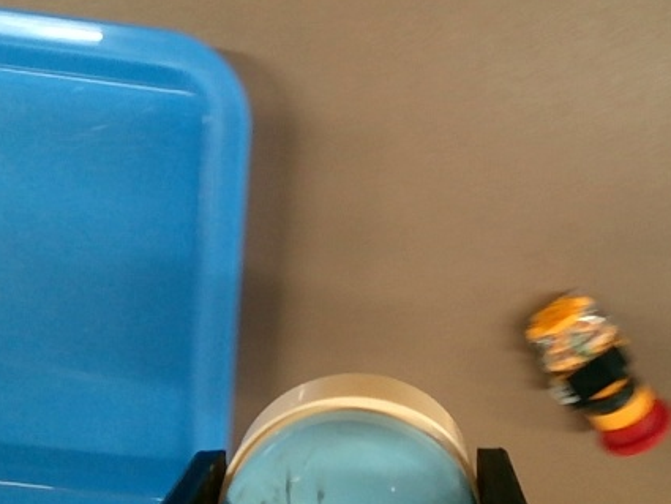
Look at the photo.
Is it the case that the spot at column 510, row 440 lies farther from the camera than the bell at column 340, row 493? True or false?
true
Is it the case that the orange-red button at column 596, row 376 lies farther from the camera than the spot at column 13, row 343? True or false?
false
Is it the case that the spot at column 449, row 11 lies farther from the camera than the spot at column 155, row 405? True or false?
false
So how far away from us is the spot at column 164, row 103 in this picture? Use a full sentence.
The camera sees the spot at column 164, row 103 at a depth of 285 millimetres.
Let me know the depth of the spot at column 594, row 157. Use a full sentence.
The distance between the lens and the spot at column 594, row 157 is 278 millimetres.
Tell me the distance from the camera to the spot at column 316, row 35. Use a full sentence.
The scene depth at the spot at column 316, row 35 is 276 millimetres.
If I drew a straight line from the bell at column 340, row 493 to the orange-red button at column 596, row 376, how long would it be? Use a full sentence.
distance from the bell at column 340, row 493 to the orange-red button at column 596, row 376 is roughly 195 millimetres
